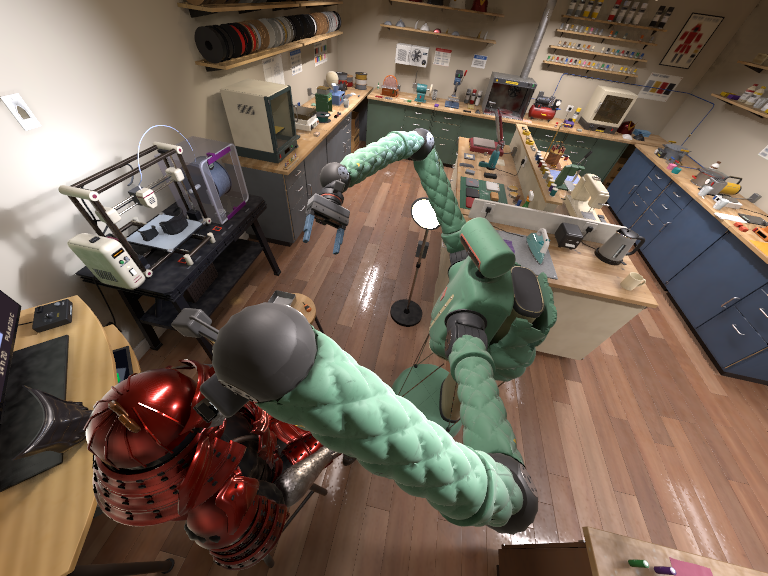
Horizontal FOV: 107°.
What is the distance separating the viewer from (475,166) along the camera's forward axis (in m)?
2.942

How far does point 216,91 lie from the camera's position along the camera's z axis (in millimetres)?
2298

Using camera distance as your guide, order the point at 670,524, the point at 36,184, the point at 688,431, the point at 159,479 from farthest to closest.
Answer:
the point at 688,431 → the point at 670,524 → the point at 36,184 → the point at 159,479

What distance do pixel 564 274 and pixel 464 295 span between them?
1239mm

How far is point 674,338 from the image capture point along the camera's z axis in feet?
9.095

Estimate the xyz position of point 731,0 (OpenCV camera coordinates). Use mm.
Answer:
(4198, -3473, 3419)

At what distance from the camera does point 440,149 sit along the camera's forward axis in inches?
185.63

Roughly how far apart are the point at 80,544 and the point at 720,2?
7065 millimetres

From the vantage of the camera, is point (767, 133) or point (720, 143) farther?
point (720, 143)

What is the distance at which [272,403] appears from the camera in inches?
9.52

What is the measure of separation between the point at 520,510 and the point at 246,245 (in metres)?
2.630

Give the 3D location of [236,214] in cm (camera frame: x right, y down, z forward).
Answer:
(-107.8, -53.7, 206.8)

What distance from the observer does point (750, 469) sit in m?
2.003

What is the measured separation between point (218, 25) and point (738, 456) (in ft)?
15.937

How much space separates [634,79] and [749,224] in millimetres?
2798

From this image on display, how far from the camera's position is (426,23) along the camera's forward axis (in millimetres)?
4013

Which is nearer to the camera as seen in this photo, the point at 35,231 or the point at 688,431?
the point at 35,231

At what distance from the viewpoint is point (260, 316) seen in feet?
0.777

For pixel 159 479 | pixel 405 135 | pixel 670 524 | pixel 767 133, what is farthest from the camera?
pixel 767 133

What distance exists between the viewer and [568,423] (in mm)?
2098

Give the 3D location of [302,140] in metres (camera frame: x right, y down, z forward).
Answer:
(-0.851, -1.541, 2.957)

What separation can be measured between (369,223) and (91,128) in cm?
248.4

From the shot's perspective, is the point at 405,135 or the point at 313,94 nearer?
the point at 405,135
